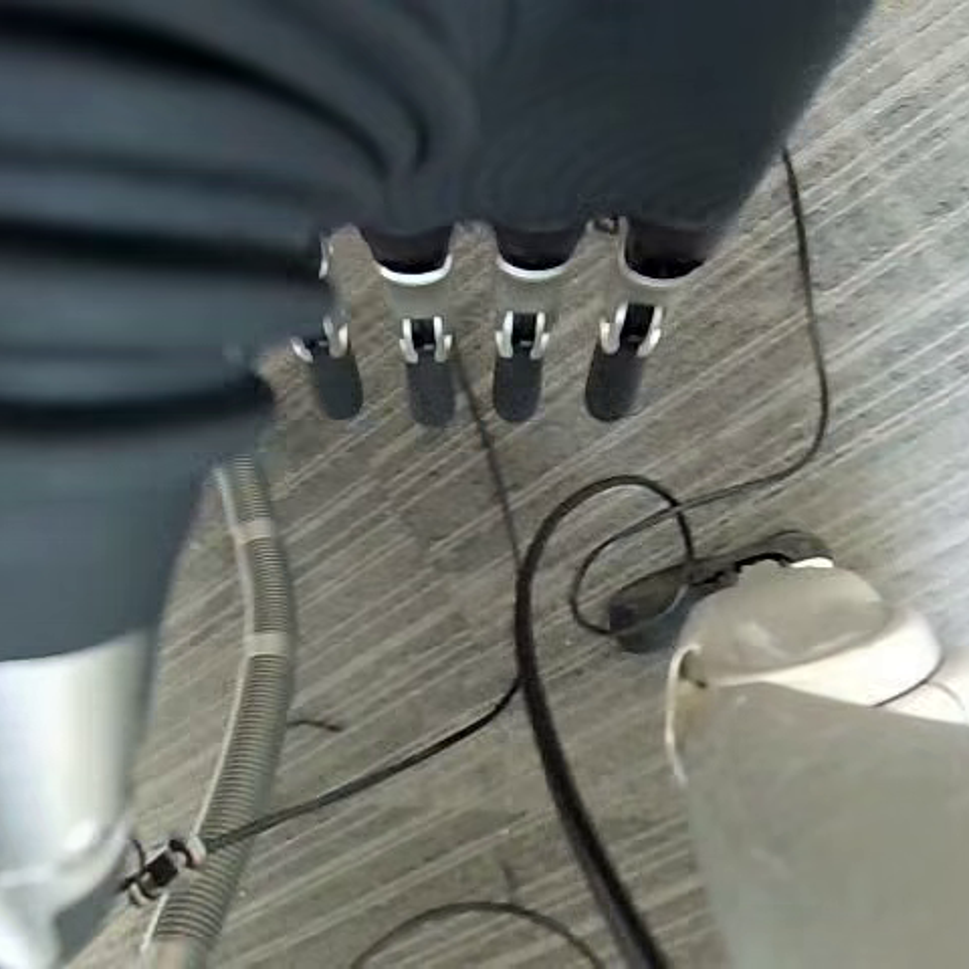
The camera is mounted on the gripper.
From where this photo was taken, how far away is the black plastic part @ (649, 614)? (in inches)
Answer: 22.4
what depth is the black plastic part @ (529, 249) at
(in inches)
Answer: 5.3
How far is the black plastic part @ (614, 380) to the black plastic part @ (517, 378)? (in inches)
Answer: 1.3
